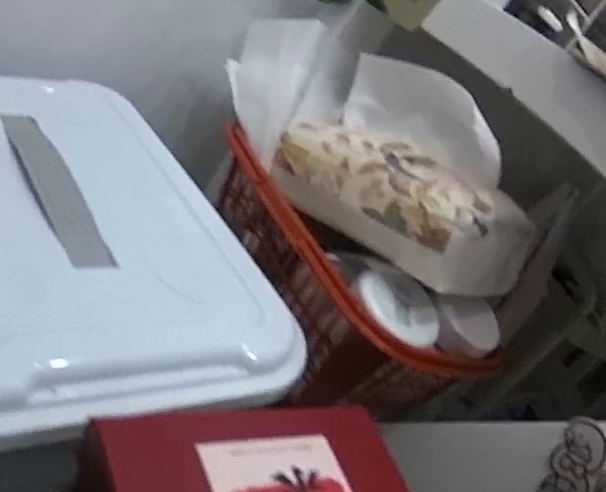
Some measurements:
Q: What distance is there between the surface at x=290, y=228 and the surface at x=168, y=202? (in centimeters)
A: roughly 5.9 cm
Q: What's the depth of the surface at x=440, y=33 in this frame? (in centimeters)
A: roughly 33.2 cm
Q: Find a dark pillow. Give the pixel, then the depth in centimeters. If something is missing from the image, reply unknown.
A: unknown
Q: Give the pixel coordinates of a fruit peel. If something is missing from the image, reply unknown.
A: unknown
Q: More than 43 cm between the camera and the white lidded bin near x=41, y=279? If something is missing from the image, reply unknown.
A: no
